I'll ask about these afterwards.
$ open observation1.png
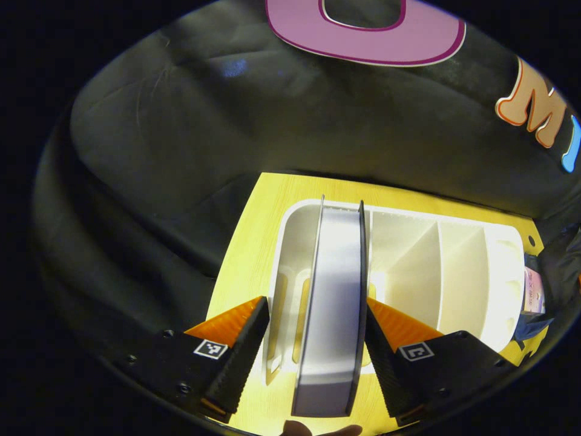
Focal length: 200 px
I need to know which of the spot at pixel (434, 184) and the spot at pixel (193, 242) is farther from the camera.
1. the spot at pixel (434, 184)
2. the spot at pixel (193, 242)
2
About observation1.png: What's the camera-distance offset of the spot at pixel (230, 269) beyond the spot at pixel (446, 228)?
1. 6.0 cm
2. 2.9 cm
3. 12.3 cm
3
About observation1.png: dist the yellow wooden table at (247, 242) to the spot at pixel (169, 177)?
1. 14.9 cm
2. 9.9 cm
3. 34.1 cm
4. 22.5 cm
4
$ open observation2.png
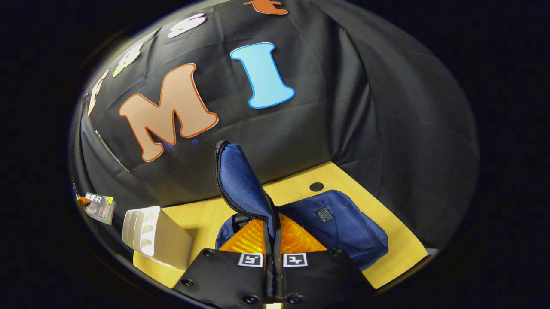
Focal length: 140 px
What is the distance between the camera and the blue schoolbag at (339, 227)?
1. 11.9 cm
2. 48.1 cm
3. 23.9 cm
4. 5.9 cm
3
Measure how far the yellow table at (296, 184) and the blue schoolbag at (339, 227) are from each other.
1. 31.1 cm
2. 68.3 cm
1
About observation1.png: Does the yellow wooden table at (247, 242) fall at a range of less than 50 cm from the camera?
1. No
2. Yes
2
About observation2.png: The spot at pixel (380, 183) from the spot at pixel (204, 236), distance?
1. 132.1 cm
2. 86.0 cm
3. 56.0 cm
2
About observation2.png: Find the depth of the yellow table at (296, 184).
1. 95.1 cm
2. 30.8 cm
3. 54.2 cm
3
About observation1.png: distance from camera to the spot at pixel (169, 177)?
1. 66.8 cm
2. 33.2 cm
2
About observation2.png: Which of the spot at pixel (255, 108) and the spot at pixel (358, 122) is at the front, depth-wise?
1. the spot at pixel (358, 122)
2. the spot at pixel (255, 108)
2
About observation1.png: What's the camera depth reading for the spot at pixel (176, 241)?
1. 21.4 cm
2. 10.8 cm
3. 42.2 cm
3
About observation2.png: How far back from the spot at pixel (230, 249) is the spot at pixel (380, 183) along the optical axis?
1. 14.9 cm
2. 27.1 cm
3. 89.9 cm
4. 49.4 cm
4
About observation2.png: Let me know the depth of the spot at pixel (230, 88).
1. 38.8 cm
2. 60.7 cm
1
